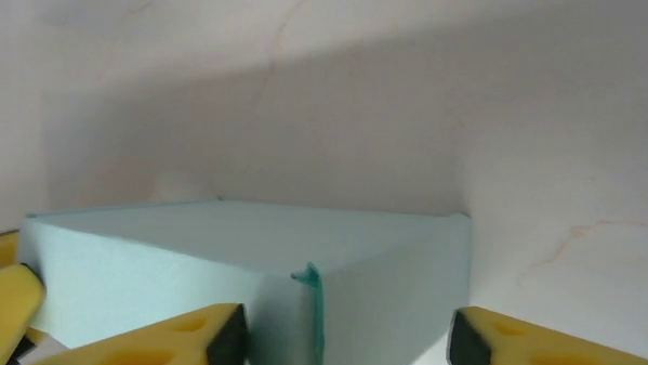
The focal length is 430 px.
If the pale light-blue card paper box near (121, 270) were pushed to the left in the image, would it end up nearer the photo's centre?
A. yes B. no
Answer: B. no
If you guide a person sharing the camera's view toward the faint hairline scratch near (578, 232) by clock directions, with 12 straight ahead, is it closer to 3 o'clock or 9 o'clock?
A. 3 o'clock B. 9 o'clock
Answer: A. 3 o'clock
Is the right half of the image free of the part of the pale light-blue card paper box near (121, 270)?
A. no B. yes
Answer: B. yes
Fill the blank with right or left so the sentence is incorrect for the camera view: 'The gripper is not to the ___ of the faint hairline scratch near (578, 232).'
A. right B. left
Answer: B. left
